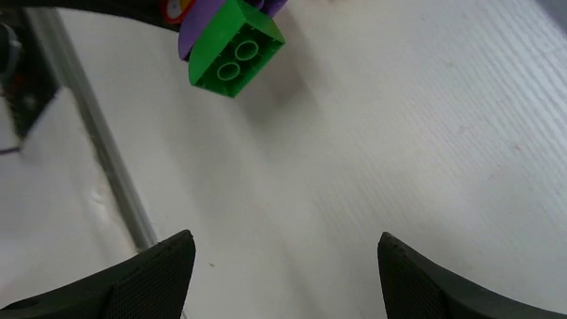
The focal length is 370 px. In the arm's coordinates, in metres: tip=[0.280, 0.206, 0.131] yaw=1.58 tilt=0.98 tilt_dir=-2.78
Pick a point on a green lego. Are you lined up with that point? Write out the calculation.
Green lego: pixel (240, 39)
Where the gripper would land if lowered straight down: (371, 224)
Offset right in the picture ≈ -0.037 m
Offset up in the picture ≈ 0.097 m
Picture right, in the arm's axes = (cos(yaw), sin(yaw)) = (cos(1.58), sin(1.58)) = (-0.009, 1.000)
Picture up, in the arm's axes = (-sin(yaw), cos(yaw)) = (-1.000, -0.009)
Move = offset right × picture right + offset up × picture up = -0.037 × (-0.009, 1.000) + 0.097 × (-1.000, -0.009) = (-0.097, -0.038) m
New position = tip + move = (0.280, 0.206) + (-0.097, -0.038) = (0.183, 0.168) m
Length of the move = √((-0.097)² + (-0.038)²) = 0.104 m
Lined up (within 0.02 m)? 0.104 ≥ 0.02, so no
